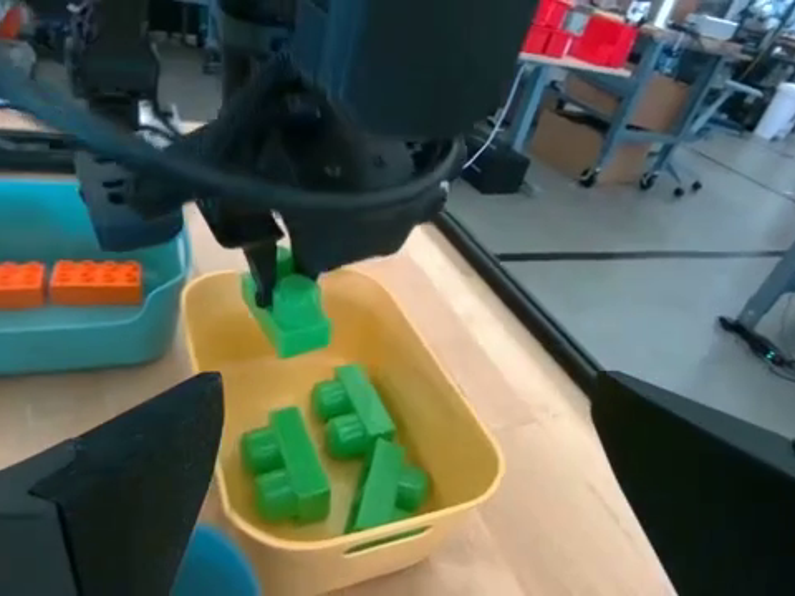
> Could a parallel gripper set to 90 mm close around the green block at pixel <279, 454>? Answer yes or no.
Yes
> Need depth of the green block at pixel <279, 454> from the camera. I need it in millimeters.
I'd estimate 308 mm.
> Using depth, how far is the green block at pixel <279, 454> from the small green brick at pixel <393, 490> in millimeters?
Best guess: 69 mm.
